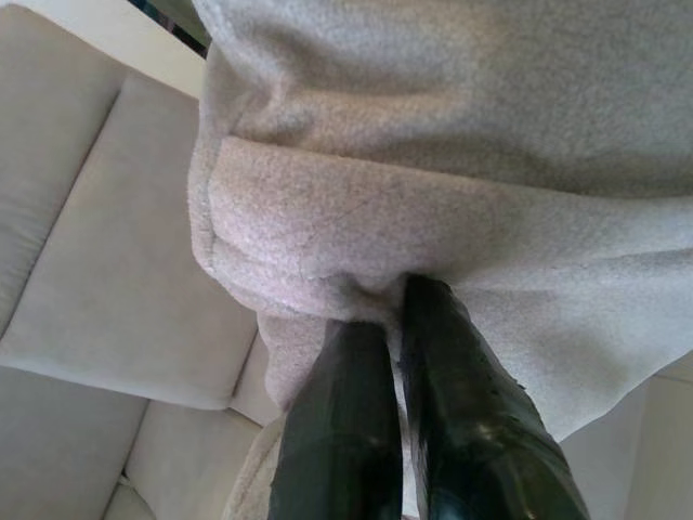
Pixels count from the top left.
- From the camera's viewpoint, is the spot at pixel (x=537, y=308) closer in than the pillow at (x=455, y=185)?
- no
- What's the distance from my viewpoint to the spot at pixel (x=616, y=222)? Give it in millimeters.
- around 78 mm
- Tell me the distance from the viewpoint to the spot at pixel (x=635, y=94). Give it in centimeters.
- around 7.1 cm
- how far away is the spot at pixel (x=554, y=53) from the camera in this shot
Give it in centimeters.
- around 6.6 cm
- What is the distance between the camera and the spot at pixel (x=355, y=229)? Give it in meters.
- around 0.070 m
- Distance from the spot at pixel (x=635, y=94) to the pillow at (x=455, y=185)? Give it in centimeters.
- around 3.3 cm
